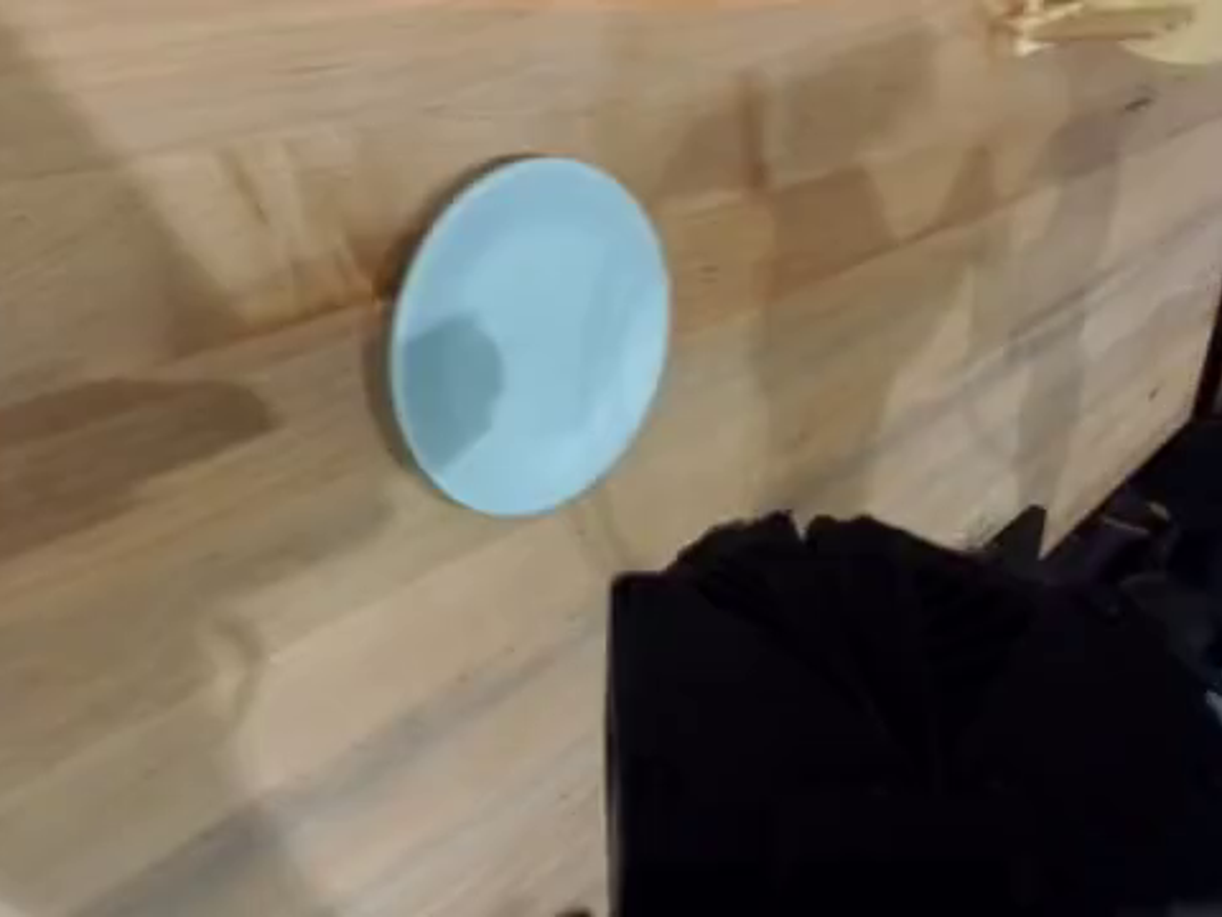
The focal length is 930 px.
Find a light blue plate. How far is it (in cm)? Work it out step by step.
Pixel: (530, 319)
Endpoints: (473, 508), (586, 167)
Size in pixels = sqrt((586 - 473)**2 + (508 - 167)**2) = 359 px
True size ~ 11.3 cm
Depth = focal length * true size / size in pixels = 930 * 11.3 / 359 = 29.3 cm
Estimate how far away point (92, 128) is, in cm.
19.9
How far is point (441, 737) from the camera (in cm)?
32.6
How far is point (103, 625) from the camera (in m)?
0.23
